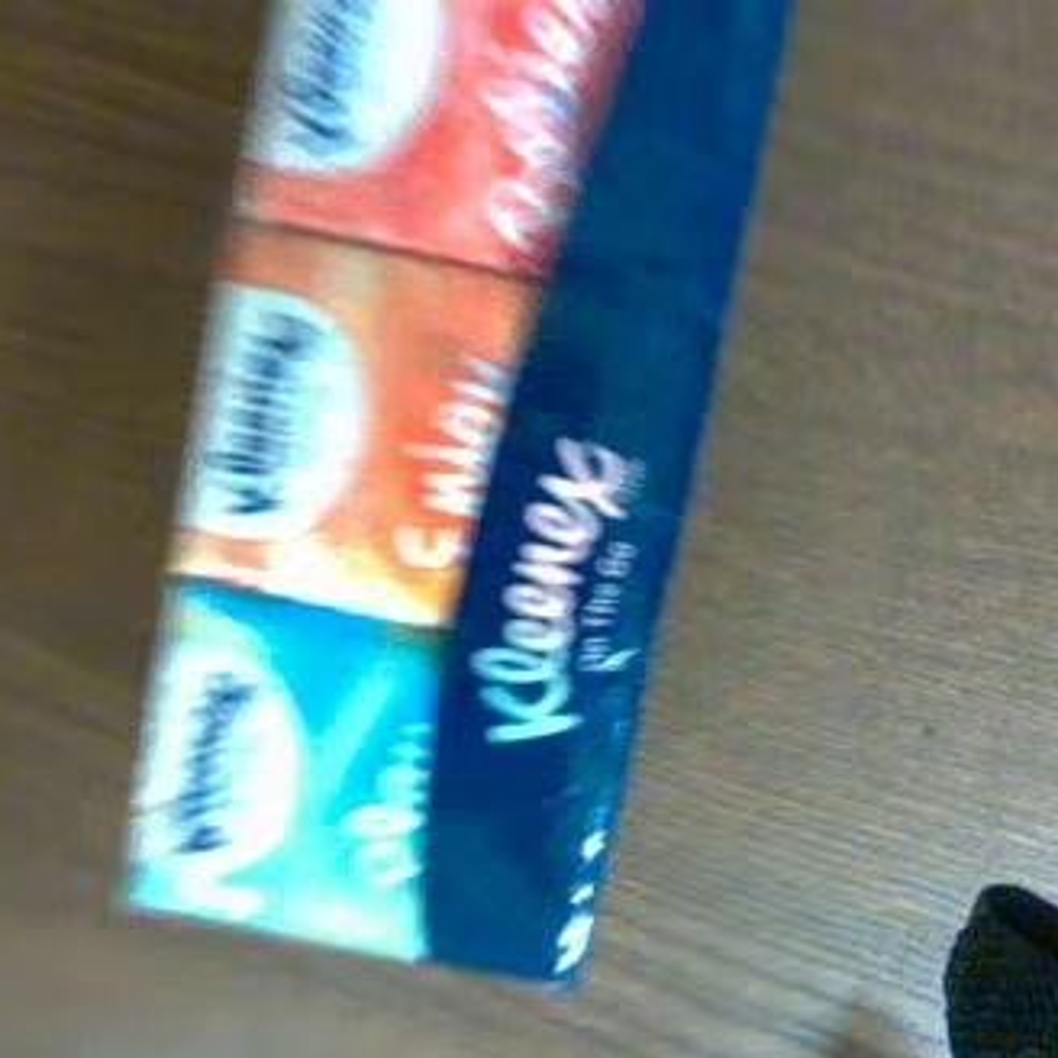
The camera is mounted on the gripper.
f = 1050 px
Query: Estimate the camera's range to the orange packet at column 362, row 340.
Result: around 15.2 cm
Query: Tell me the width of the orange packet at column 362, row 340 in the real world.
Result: around 4.4 cm
